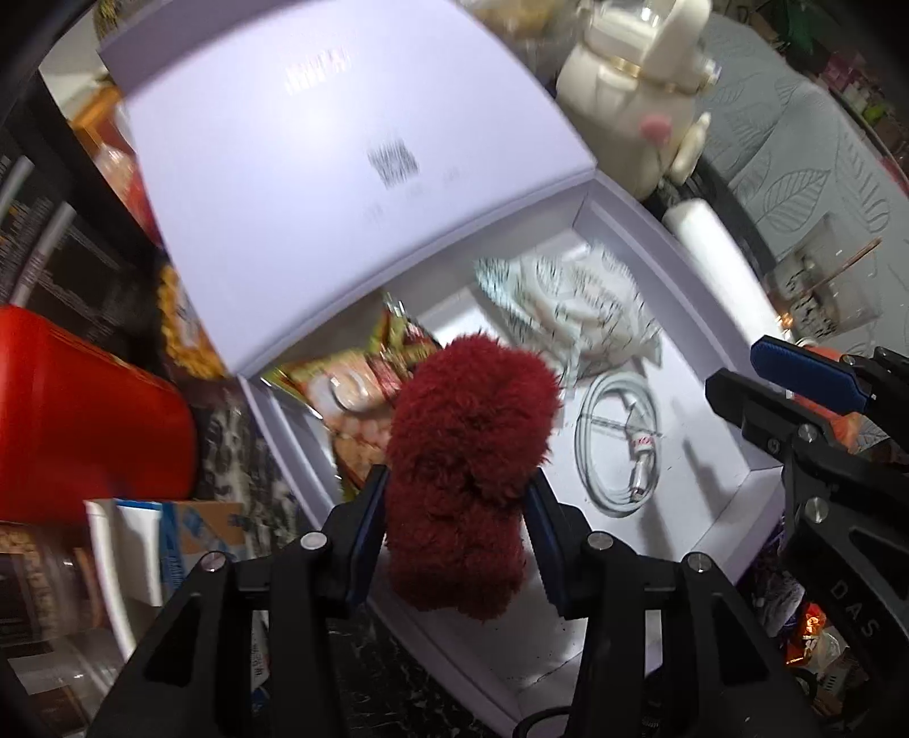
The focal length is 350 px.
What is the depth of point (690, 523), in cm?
16.7
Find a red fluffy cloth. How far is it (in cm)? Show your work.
Position in the image: (471, 426)
Opposite edges: (388, 459), (524, 487)
Apparent span = sqrt((524 - 388)^2 + (487 - 459)^2) = 139 px
Physical span: about 4.2 cm
Distance from the camera = focal length * physical span / apparent span = 350 * 4.2 / 139 = 10.6 cm
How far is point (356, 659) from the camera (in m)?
0.150
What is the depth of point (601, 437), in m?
0.181
